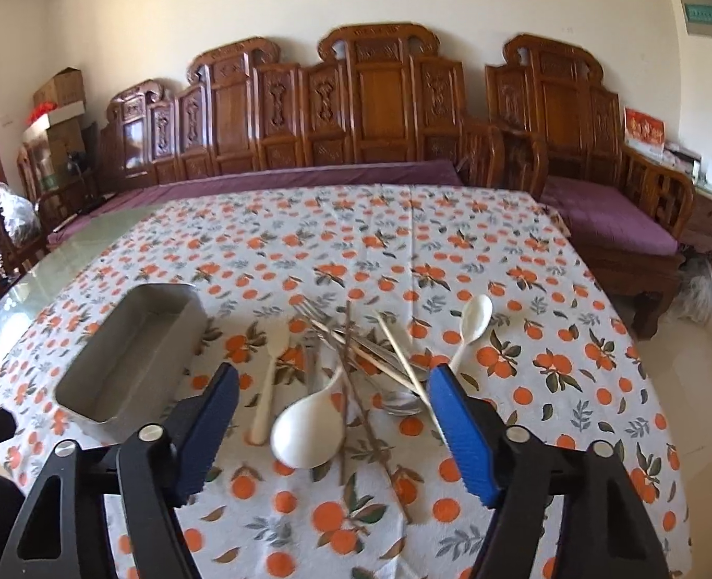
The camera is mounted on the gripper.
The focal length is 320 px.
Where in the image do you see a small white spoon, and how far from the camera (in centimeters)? [472, 322], 35.3 centimeters
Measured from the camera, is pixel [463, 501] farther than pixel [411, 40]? no
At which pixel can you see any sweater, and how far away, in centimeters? This photo doesn't show any sweater.
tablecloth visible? yes
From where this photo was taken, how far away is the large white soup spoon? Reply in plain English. The distance from the camera to the large white soup spoon comes out to 22.1 centimeters.
